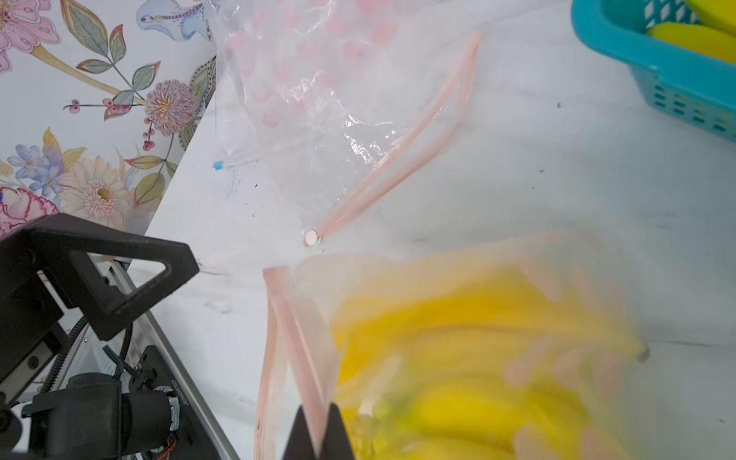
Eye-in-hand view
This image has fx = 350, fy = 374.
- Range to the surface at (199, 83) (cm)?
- ~59.7 centimetres.
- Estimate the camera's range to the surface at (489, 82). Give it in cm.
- ~33.2 centimetres.
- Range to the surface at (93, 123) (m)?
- ~0.493 metres.
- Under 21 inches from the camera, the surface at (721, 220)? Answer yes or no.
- Yes.
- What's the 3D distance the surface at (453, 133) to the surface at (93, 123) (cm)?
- ~53.7 centimetres.
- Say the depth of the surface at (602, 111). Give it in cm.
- ~28.7 centimetres.
